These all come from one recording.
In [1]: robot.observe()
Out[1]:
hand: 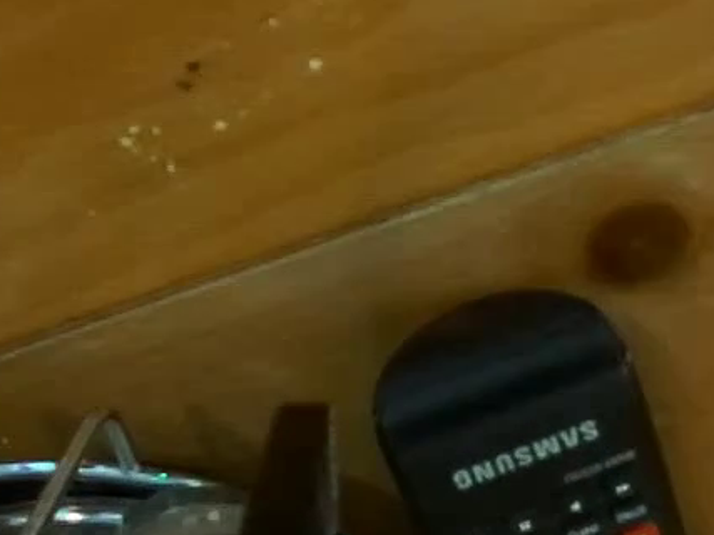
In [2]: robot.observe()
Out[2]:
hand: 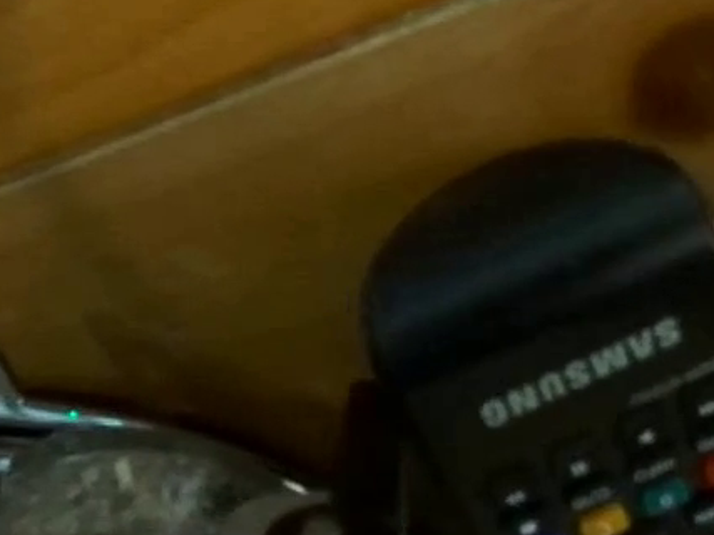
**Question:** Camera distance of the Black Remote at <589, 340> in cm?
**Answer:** 14.7

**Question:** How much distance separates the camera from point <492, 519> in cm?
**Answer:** 16.1

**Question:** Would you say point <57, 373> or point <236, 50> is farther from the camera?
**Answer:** point <57, 373>

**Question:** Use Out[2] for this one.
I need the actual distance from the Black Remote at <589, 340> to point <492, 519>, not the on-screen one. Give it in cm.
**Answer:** 3.0

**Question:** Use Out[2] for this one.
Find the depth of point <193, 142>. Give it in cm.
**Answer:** 15.4

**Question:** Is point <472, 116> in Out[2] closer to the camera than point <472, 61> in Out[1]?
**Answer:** Yep

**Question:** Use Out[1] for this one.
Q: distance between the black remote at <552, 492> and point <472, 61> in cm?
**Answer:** 7.7

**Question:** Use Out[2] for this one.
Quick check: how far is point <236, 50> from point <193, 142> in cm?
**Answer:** 1.6

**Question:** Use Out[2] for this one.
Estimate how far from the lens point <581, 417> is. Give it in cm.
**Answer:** 15.3

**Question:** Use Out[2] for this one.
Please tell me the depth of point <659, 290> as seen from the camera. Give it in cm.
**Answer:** 14.5

